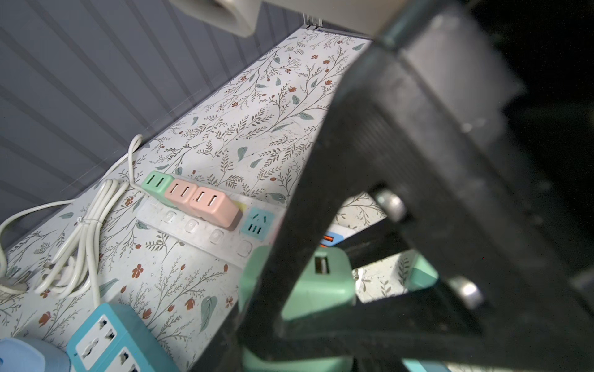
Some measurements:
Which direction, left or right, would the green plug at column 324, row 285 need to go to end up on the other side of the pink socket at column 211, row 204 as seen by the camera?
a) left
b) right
a
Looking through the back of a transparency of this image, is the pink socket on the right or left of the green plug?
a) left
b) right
b
